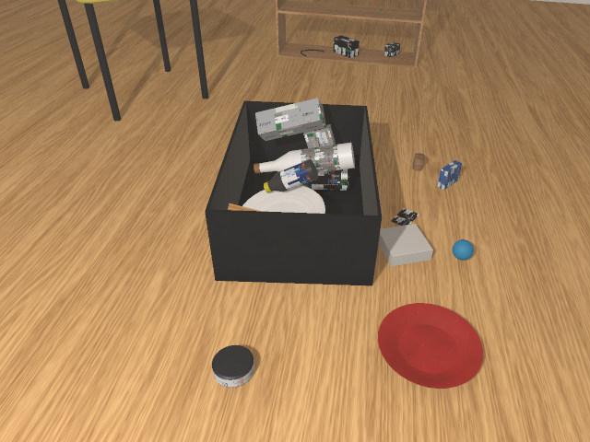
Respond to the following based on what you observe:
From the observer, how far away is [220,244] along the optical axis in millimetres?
1152

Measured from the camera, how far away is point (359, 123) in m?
1.577

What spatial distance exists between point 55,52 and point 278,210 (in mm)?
1888

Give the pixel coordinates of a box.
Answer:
(404, 245)

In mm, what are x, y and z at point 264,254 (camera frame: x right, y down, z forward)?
(-74, 81, 1163)

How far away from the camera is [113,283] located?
1.225 meters

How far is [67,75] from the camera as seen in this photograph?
2286 mm

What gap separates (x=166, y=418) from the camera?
3.073 feet

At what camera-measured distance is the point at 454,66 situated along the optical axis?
2.459 meters

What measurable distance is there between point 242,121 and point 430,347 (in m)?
0.887

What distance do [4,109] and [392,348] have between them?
1.830 m

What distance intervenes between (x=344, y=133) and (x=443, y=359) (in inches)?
33.40

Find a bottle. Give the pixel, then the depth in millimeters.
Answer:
(319, 157), 1391 millimeters

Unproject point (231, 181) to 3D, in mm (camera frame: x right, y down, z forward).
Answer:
(-177, -111, 1364)

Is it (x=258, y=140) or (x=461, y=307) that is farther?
(x=258, y=140)

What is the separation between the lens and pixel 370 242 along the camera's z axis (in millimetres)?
1120

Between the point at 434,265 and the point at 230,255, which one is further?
the point at 434,265

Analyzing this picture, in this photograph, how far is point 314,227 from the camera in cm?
110.3
